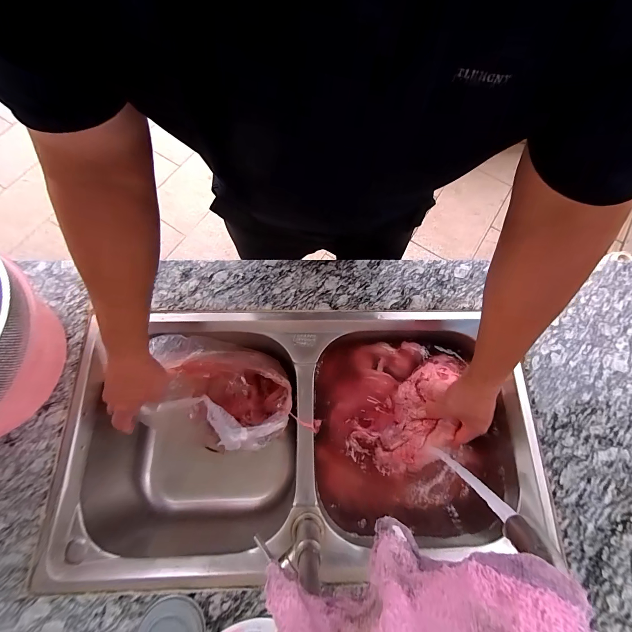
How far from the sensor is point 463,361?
21.48 inches

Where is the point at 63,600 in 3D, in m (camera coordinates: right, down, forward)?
(-0.330, 0.372, 0.379)

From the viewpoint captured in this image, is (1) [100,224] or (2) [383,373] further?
(2) [383,373]

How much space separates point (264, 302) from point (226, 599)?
42.4 centimetres

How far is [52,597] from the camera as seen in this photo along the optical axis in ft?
1.246

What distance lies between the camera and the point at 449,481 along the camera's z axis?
1.603 ft

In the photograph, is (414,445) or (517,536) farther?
(414,445)

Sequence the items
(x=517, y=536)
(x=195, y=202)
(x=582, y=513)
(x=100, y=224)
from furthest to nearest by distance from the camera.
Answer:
(x=195, y=202) → (x=582, y=513) → (x=100, y=224) → (x=517, y=536)

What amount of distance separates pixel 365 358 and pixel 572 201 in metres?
0.385

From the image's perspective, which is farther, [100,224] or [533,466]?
[533,466]

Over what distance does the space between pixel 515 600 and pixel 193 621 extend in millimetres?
415

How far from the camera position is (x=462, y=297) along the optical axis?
0.534 metres

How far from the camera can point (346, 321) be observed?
0.523 m

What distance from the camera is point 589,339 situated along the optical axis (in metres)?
0.519

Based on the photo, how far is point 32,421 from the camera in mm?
439

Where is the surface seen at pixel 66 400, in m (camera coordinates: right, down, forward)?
(-0.392, 0.132, 0.456)

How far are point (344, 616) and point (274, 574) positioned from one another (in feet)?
0.206

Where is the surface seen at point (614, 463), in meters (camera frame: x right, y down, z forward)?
(0.473, 0.234, 0.459)

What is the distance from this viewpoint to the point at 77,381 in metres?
0.469

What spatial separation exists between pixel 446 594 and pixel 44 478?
1.759 feet

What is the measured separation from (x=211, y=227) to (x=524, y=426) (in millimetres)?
1404

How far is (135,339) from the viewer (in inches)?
15.09

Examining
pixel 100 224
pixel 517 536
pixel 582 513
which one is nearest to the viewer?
pixel 517 536
